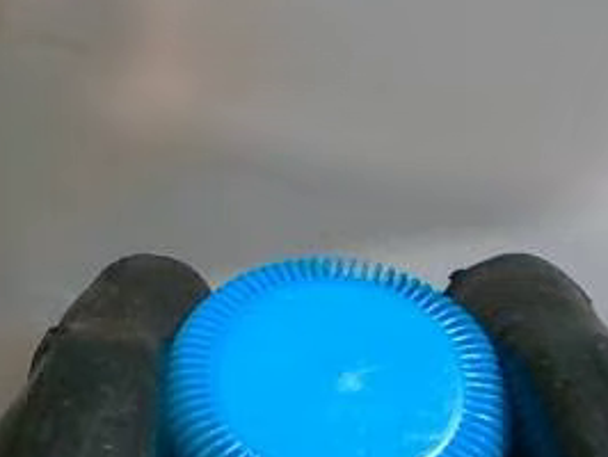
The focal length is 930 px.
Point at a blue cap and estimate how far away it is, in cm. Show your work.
Position in the image: (334, 423)
Edge pixels: (172, 442), (504, 442)
Size in the image = 504 - 172 = 332 px
Actual size ≈ 2.6 cm
Distance = focal length * actual size / size in the image = 930 * 2.6 / 332 = 7.3 cm
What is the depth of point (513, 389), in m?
0.075
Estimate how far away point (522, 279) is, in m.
0.084
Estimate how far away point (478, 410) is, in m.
0.074
